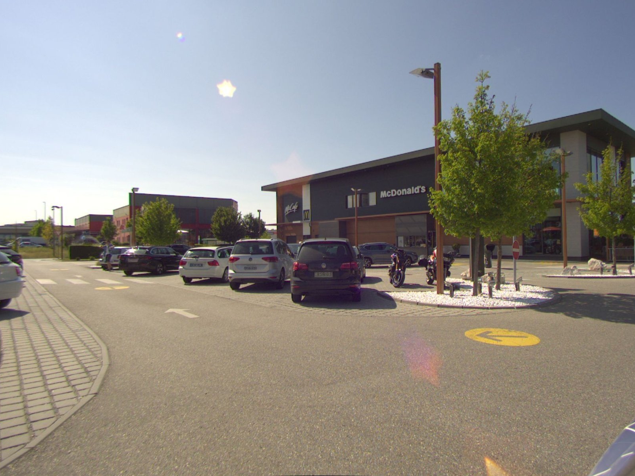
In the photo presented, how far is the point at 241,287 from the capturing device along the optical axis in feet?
44.5

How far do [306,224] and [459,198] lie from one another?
136 ft

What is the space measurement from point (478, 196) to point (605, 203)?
9.87 meters

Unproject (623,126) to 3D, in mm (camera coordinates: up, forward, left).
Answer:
(7331, 26630, -20953)

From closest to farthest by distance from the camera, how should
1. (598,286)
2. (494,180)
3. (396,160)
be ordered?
1. (494,180)
2. (598,286)
3. (396,160)

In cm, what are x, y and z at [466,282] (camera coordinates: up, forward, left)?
(-138, 1280, -486)

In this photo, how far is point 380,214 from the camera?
126 feet

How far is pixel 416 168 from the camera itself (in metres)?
37.1

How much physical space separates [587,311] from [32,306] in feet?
40.1

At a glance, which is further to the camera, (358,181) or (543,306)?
(358,181)

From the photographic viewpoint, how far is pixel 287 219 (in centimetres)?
5389

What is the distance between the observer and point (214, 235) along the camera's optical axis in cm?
5681

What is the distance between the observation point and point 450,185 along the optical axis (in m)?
9.14

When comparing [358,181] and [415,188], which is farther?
[358,181]

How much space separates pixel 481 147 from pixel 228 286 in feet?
30.2

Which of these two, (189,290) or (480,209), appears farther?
(189,290)

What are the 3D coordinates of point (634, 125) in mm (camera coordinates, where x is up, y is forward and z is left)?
(7846, 28197, -22920)

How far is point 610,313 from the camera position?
7577 millimetres

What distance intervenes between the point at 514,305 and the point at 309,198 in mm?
42607

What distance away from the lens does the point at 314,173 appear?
4611 centimetres

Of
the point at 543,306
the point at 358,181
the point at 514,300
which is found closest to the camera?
the point at 543,306

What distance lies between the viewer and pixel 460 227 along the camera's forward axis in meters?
9.65

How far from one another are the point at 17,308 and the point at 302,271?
6.69 meters
